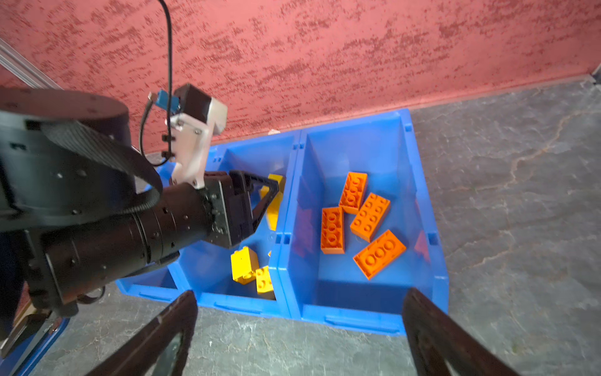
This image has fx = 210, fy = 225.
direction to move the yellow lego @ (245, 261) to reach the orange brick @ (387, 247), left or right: right
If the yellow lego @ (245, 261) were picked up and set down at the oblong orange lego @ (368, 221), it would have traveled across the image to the right.
